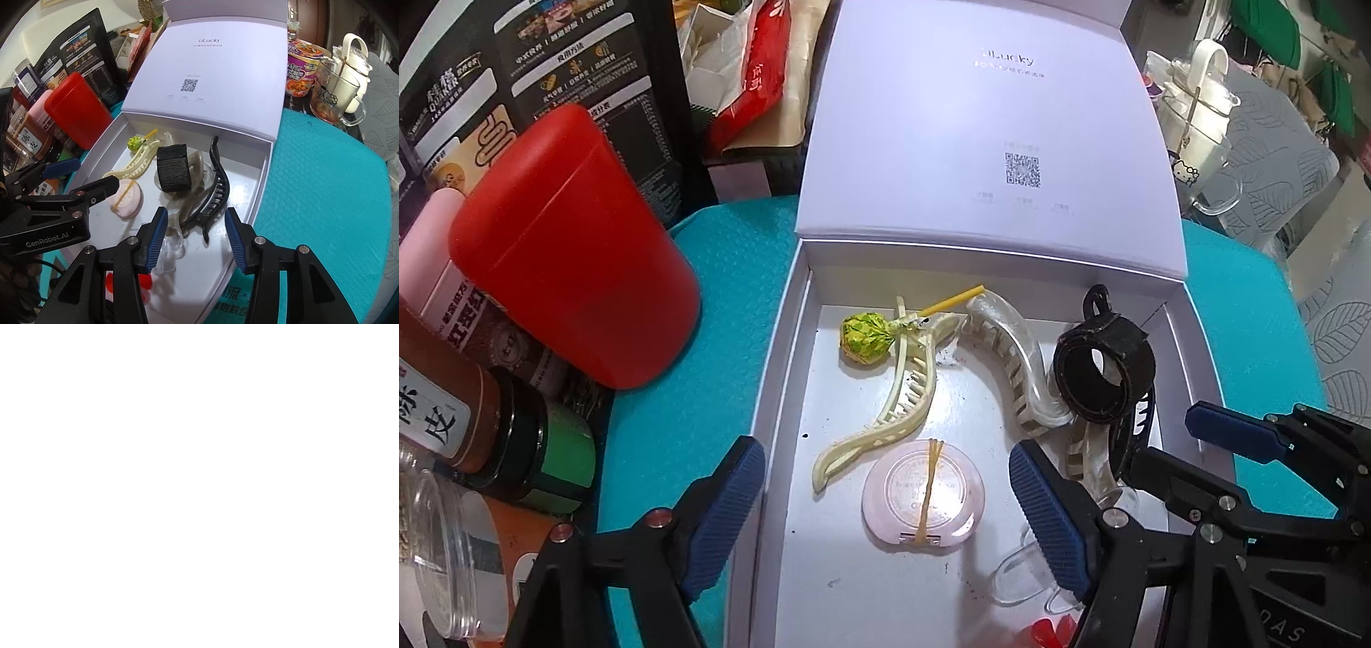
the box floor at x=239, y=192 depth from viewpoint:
17.1 cm
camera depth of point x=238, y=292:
12.0 cm
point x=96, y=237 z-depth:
17.2 cm
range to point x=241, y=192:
17.0 cm
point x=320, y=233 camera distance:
12.5 cm
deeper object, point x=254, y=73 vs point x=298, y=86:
point x=298, y=86
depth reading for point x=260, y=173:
17.3 cm
